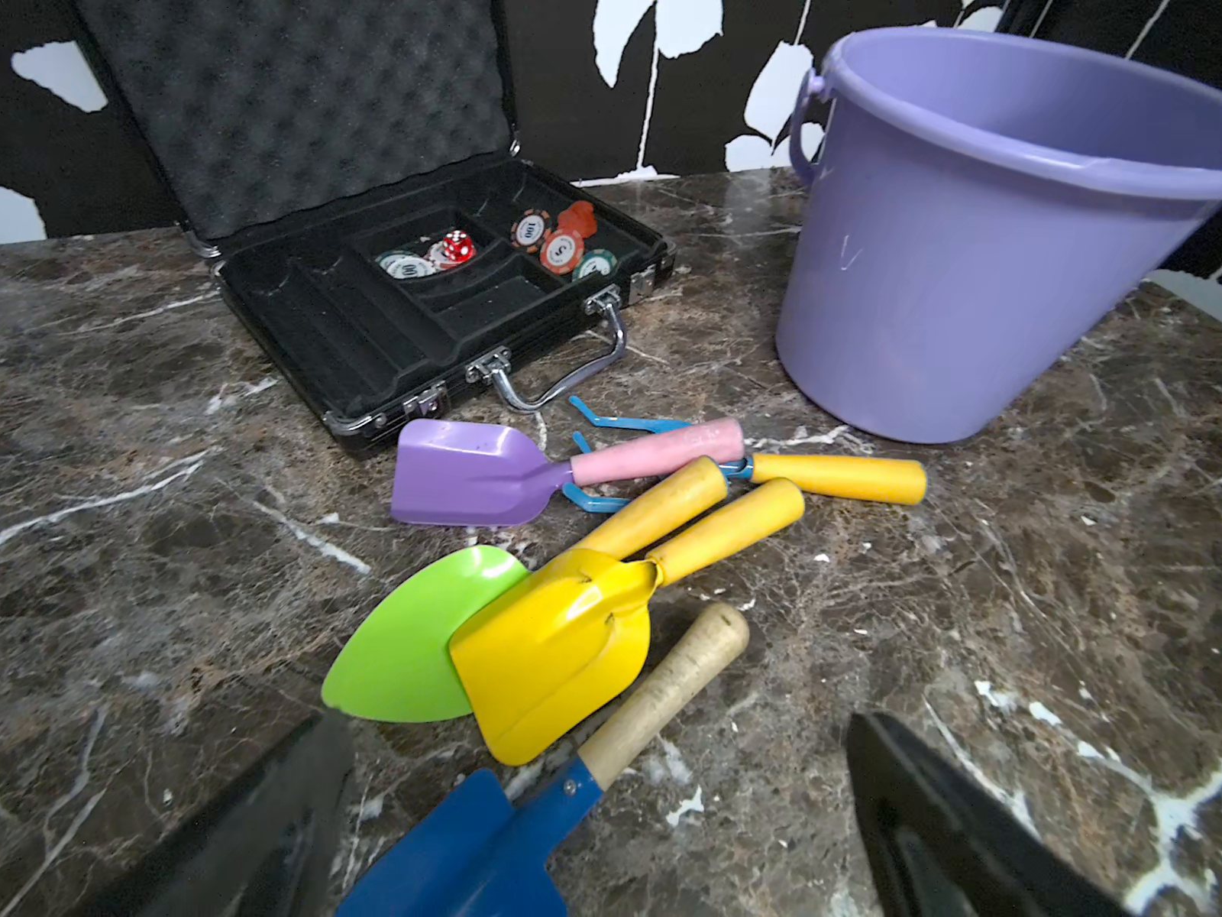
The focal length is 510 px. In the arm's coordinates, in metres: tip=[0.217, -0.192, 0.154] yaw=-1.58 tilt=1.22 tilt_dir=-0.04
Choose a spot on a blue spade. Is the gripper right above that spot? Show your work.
Blue spade: at (479, 857)
Where the gripper would land: (566, 850)
Offset right in the image: about -0.033 m
Offset up in the image: about -0.002 m
Image right, in the arm's axes = (cos(yaw), sin(yaw)) = (cos(-1.58), sin(-1.58)) = (-0.009, -1.000)
Image up, in the arm's axes = (-sin(yaw), cos(yaw)) = (1.000, -0.009)
Move = offset right * image right + offset up * image up = -0.033 * (-0.009, -1.000) + (-0.002) * (1.000, -0.009) = (-0.002, 0.033) m
Target = tip + move = (0.217, -0.192) + (-0.002, 0.033) = (0.215, -0.159) m
Distance to move = sqrt((-0.002)^2 + 0.033^2) = 0.033 m
Lined up (within 0.02 m)? 0.033 >= 0.02, so no
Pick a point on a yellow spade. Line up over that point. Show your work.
Yellow spade: at (557, 643)
Where the gripper would land: (566, 850)
Offset right in the image: about -0.008 m
Offset up in the image: about 0.067 m
Image right, in the arm's axes = (cos(yaw), sin(yaw)) = (cos(-1.58), sin(-1.58)) = (-0.009, -1.000)
Image up, in the arm's axes = (-sin(yaw), cos(yaw)) = (1.000, -0.009)
Move = offset right * image right + offset up * image up = -0.008 * (-0.009, -1.000) + 0.067 * (1.000, -0.009) = (0.067, 0.007) m
Target = tip + move = (0.217, -0.192) + (0.067, 0.007) = (0.284, -0.185) m
Distance to move = sqrt(0.067^2 + 0.007^2) = 0.067 m
Lined up already (within 0.02 m)? 0.067 >= 0.02, so no
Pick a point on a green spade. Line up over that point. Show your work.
Green spade: at (408, 636)
Where the gripper would land: (566, 850)
Offset right in the image: about -0.076 m
Offset up in the image: about 0.072 m
Image right, in the arm's axes = (cos(yaw), sin(yaw)) = (cos(-1.58), sin(-1.58)) = (-0.009, -1.000)
Image up, in the arm's axes = (-sin(yaw), cos(yaw)) = (1.000, -0.009)
Move = offset right * image right + offset up * image up = -0.076 * (-0.009, -1.000) + 0.072 * (1.000, -0.009) = (0.073, 0.075) m
Target = tip + move = (0.217, -0.192) + (0.073, 0.075) = (0.290, -0.117) m
Distance to move = sqrt(0.073^2 + 0.075^2) = 0.105 m
Lined up already (within 0.02 m)? 0.105 >= 0.02, so no
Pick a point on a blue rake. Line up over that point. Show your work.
Blue rake: at (615, 419)
Where the gripper would land: (566, 850)
Offset right in the image: about 0.023 m
Offset up in the image: about 0.214 m
Image right, in the arm's axes = (cos(yaw), sin(yaw)) = (cos(-1.58), sin(-1.58)) = (-0.009, -1.000)
Image up, in the arm's axes = (-sin(yaw), cos(yaw)) = (1.000, -0.009)
Move = offset right * image right + offset up * image up = 0.023 * (-0.009, -1.000) + 0.214 * (1.000, -0.009) = (0.214, -0.025) m
Target = tip + move = (0.217, -0.192) + (0.214, -0.025) = (0.431, -0.217) m
Distance to move = sqrt(0.214^2 + (-0.025)^2) = 0.215 m
Lined up already (within 0.02 m)? 0.215 >= 0.02, so no
